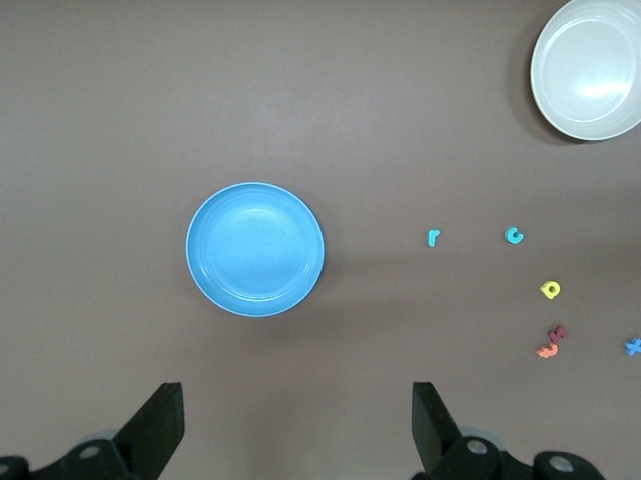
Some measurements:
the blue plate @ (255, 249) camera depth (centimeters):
57.5
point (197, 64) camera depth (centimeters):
53.8
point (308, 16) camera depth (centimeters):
53.3
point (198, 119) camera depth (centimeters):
55.0
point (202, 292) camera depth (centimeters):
56.4
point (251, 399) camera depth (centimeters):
62.0
